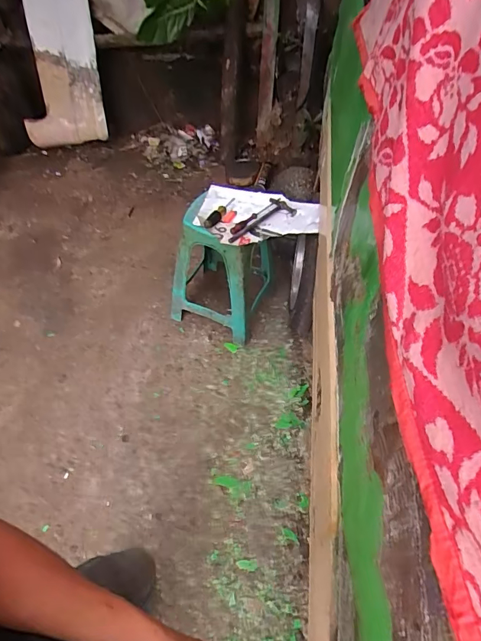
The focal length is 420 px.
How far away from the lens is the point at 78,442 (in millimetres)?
1354

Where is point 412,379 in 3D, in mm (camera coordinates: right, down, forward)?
(174, 60, 421)

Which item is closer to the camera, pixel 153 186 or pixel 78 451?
pixel 78 451

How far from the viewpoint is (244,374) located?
1.504 meters

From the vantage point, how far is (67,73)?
2.135m

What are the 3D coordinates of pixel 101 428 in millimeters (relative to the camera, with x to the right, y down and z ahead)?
(-457, 358, 1373)

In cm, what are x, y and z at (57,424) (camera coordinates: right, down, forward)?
(-61.1, 34.7, 138.6)

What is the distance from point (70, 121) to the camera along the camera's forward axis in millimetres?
2226

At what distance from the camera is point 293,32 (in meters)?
1.952

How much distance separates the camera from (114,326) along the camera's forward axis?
164.1 centimetres

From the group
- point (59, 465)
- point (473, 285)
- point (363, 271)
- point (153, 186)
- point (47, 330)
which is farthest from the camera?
point (153, 186)

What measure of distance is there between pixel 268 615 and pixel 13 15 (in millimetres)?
2788

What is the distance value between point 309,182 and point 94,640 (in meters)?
1.891

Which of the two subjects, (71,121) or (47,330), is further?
(71,121)

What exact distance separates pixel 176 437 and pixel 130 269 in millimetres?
803

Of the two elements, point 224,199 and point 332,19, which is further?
point 332,19

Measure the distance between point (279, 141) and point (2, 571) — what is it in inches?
87.42

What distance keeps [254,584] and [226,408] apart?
516 mm

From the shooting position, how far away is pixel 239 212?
132.0 centimetres

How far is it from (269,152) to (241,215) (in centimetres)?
115.0

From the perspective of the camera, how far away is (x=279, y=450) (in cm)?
133.7

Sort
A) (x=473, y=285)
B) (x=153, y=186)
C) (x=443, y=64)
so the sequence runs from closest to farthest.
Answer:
(x=473, y=285) < (x=443, y=64) < (x=153, y=186)

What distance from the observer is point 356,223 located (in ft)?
2.663
